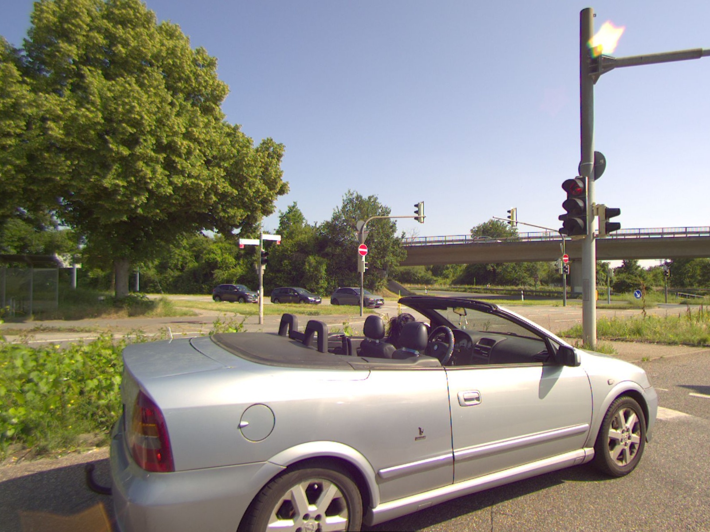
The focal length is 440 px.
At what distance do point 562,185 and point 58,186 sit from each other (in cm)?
1918

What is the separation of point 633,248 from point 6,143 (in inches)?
2332

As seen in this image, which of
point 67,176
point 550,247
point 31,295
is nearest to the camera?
point 67,176

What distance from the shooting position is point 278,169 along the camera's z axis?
21613 mm

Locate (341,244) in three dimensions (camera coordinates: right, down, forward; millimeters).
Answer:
(-1573, -2504, 51572)

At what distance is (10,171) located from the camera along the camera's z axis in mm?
16680

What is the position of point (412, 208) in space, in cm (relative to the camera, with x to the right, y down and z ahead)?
(338, -323, 2523)

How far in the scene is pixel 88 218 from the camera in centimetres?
2113

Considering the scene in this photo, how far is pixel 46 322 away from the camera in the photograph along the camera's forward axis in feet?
54.1

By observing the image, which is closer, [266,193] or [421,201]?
[266,193]

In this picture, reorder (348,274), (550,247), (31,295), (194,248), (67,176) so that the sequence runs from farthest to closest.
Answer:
(194,248) > (550,247) > (348,274) > (31,295) > (67,176)

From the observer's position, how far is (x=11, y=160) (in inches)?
654

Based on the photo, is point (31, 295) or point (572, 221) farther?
point (31, 295)

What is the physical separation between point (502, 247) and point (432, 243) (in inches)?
370

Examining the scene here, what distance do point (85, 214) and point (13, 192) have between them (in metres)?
2.60

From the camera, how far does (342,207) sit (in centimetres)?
4920

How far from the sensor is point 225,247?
181 ft

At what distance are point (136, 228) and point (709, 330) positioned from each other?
71.7 feet

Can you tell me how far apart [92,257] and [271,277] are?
67.7ft

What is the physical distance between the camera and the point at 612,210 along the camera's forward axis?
8354 millimetres

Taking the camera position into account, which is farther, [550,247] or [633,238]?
[550,247]

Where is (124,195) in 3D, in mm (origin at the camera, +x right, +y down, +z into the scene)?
(-8656, -2547, 16924)

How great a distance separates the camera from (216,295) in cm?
3816
